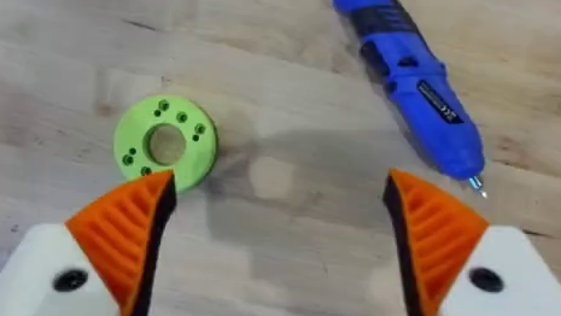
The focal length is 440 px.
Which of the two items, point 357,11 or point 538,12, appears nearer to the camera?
point 357,11

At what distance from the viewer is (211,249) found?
16.23 inches

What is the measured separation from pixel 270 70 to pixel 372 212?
0.545ft

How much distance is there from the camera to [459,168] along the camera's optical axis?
38.7cm

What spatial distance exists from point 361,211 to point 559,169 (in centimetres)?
19.9

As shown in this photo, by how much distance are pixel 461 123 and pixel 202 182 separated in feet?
0.77

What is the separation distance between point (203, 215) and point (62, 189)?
0.434 feet

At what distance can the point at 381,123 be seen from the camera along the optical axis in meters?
0.42

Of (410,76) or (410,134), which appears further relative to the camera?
(410,134)

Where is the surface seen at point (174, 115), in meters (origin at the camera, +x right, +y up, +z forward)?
(-0.095, 0.038, 0.390)

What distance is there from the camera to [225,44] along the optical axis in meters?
0.41

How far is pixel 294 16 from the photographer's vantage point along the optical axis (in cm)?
41.8

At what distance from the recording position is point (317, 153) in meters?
0.42

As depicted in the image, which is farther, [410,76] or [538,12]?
[538,12]

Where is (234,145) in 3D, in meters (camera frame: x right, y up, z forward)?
(-0.043, 0.012, 0.414)

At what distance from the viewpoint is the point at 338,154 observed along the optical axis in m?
0.42

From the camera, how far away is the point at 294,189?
0.42m

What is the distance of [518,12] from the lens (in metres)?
0.43

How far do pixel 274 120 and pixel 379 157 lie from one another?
10.6 cm

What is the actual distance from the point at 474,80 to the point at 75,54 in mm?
379

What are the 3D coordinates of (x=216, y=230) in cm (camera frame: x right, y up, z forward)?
(-6.0, -6.9, 41.3)
